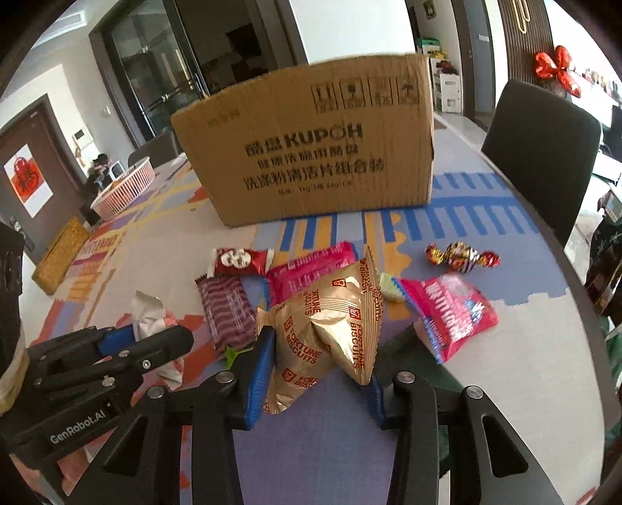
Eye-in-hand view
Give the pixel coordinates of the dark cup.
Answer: Not found.
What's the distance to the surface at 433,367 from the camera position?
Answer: 121 millimeters.
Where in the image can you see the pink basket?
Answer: 124,190
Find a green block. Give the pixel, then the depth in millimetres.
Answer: No green block in view.
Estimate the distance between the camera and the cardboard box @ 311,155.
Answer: 193 millimeters.
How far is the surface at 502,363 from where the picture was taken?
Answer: 114 millimeters.
